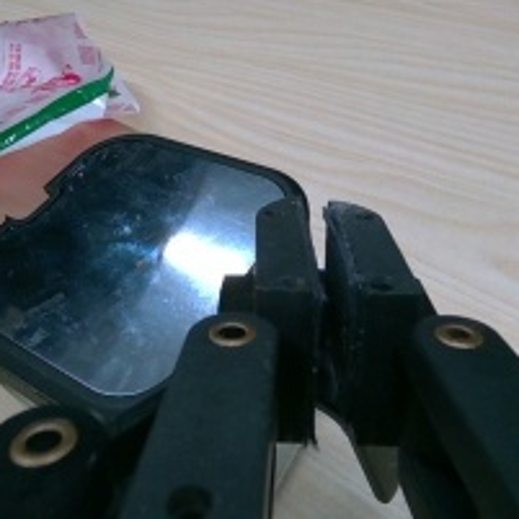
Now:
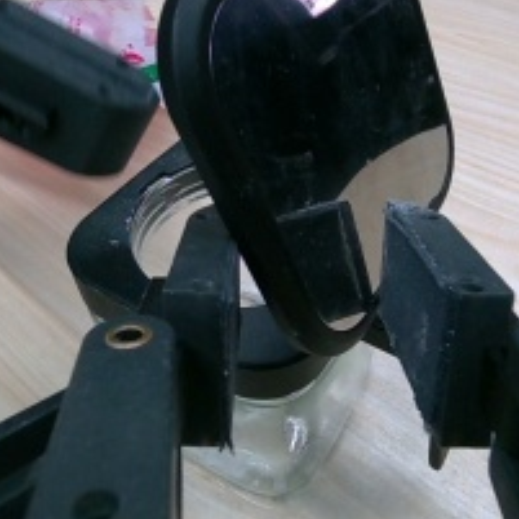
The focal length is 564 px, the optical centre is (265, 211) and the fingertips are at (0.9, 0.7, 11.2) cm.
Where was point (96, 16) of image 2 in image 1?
[40, 36]
